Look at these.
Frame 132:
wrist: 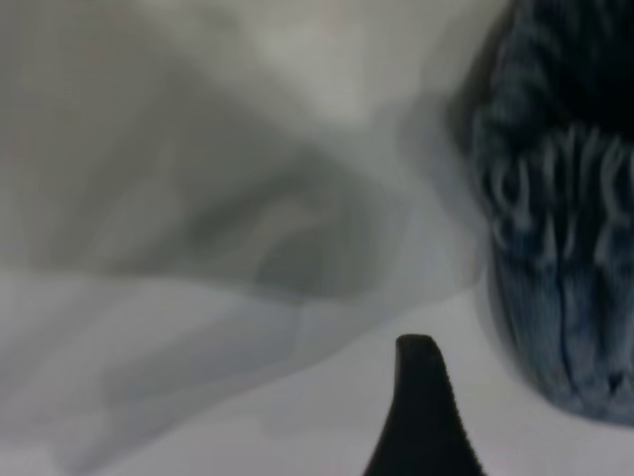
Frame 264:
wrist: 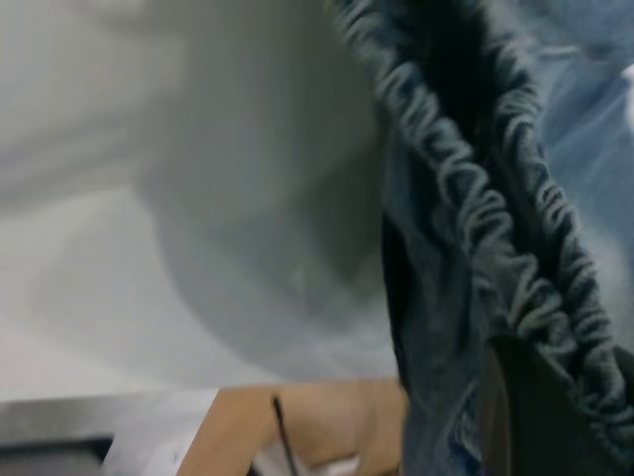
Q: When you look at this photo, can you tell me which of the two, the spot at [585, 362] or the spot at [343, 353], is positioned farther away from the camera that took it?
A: the spot at [343, 353]
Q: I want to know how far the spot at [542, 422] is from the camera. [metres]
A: about 0.094 meters
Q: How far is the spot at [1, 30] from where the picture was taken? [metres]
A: about 0.146 meters
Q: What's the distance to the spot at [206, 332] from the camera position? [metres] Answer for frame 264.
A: about 0.244 meters
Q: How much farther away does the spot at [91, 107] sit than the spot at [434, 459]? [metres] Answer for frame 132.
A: about 0.028 meters
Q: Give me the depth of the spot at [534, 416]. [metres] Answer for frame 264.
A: about 0.095 meters
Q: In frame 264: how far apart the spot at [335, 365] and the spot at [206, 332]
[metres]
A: about 0.099 meters
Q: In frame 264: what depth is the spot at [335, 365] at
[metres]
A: about 0.323 meters
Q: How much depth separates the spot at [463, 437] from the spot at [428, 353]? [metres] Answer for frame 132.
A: about 0.028 meters
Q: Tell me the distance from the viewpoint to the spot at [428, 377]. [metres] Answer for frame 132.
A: about 0.106 meters
